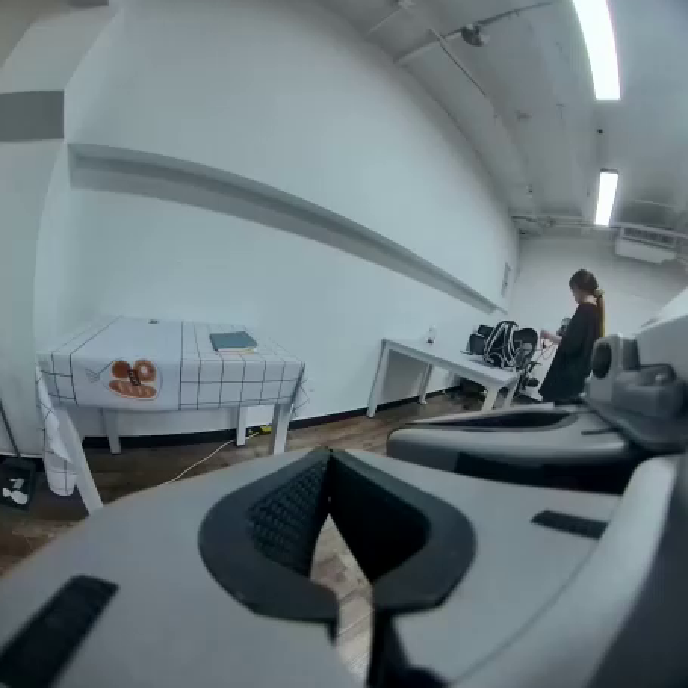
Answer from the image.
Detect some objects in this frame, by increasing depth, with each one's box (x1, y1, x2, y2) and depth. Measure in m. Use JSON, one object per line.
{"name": "checkered tablecloth", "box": [38, 316, 304, 411], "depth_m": 0.629}
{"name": "teal notebook", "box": [210, 331, 257, 352], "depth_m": 0.814}
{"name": "white table", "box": [367, 339, 519, 417], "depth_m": 1.433}

